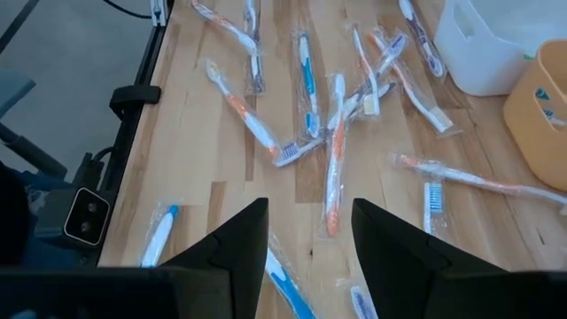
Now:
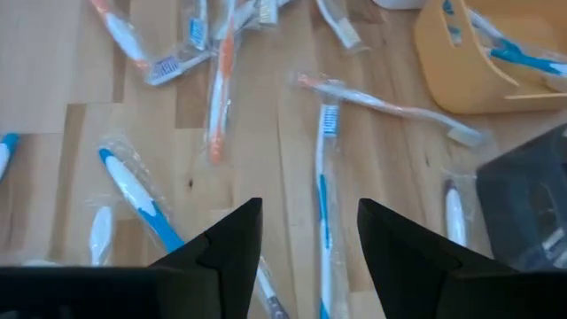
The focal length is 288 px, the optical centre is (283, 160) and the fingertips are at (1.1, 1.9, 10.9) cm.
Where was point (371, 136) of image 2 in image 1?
[477, 212]
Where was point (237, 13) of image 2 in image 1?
[345, 107]
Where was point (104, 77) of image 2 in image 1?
[239, 160]
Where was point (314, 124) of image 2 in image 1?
[420, 200]
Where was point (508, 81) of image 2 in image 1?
out of view
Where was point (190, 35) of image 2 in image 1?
[308, 126]
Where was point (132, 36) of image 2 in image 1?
[264, 129]
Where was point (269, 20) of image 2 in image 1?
[374, 112]
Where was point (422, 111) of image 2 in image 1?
[527, 188]
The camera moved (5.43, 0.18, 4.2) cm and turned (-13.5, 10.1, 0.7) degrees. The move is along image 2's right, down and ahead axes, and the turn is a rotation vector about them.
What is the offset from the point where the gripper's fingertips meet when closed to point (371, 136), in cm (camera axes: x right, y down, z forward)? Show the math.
In image 1: (477, 212)
Lens distortion: small
With the camera's turn undone = (477, 212) rotated by (13.5, -10.1, -0.7) degrees = (409, 140)
Disparity in x = 409 - 371 = 38 px
Pixels from centre = 409 - 283 = 126 px
Depth = (focal length * move right - pixels from centre * move ahead) / disparity = (288 * 5.43 - 126 * 4.2) / 38 = (1563.84 - 529.2) / 38 = 1034.64 / 38 = 27.2 cm
Right of the camera = (x - centre x) * depth / focal length = (371 - 283) * 27.2 / 288 = 8.3 cm
Down from the camera = (y - centre y) * depth / focal length = (136 - 160) * 27.2 / 288 = -2.3 cm
Offset = (right, down, depth) - fingertips = (8.3, -2.3, 27.2) - (1.1, 1.9, 10.9) = (7.2, -4.2, 16.3) cm
Between the fingers? no
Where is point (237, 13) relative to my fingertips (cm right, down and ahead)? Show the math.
In image 1: (345, 107)
Lens distortion: small
With the camera's turn undone = (345, 107) rotated by (13.5, -10.1, -0.7) degrees = (295, 34)
Disparity in x = 295 - 237 = 58 px
Pixels from centre = 295 - 283 = 12 px
Depth = (focal length * move right - pixels from centre * move ahead) / disparity = (288 * 5.43 - 12 * 4.2) / 58 = (1563.84 - 50.4) / 58 = 1513.44 / 58 = 26.1 cm
Right of the camera = (x - centre x) * depth / focal length = (237 - 283) * 26.1 / 288 = -4.2 cm
Down from the camera = (y - centre y) * depth / focal length = (13 - 160) * 26.1 / 288 = -13.3 cm
Offset = (right, down, depth) - fingertips = (-4.2, -13.3, 26.1) - (1.1, 1.9, 10.9) = (-5.3, -15.2, 15.2) cm
Between the fingers? no
